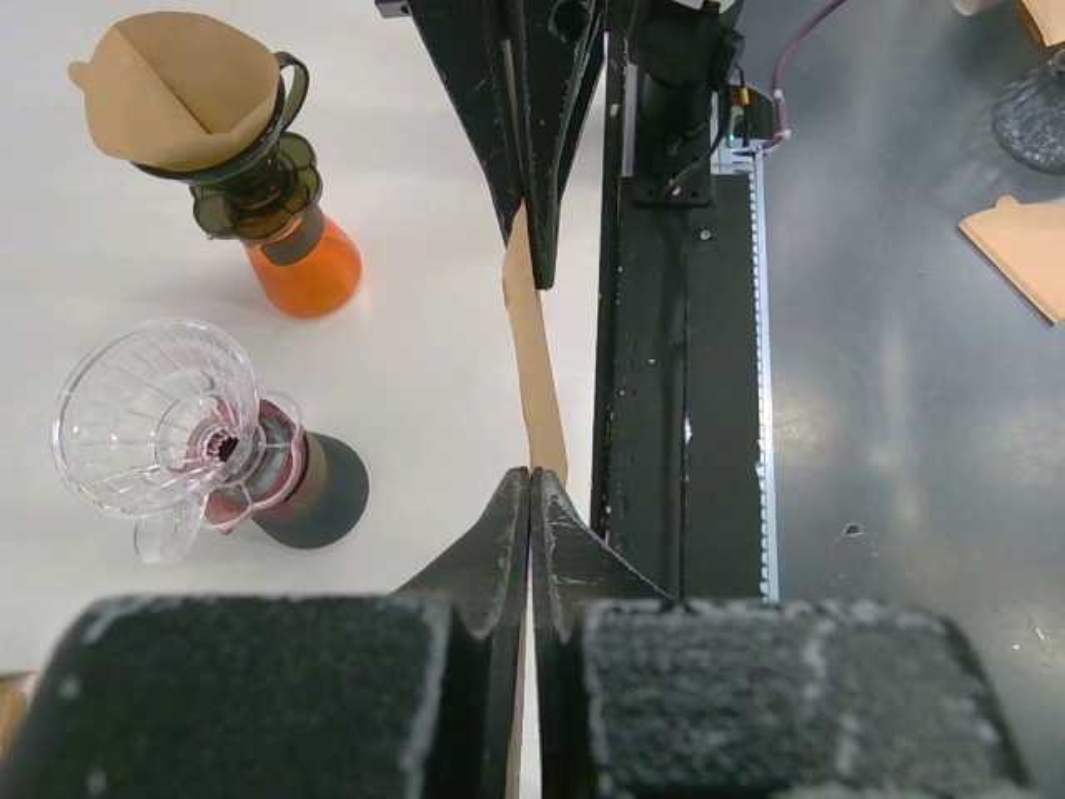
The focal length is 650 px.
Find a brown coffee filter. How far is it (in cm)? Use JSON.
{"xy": [178, 87], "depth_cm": 40.8}
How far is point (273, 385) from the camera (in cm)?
55.3
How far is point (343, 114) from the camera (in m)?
0.646
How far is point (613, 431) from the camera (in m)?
0.523
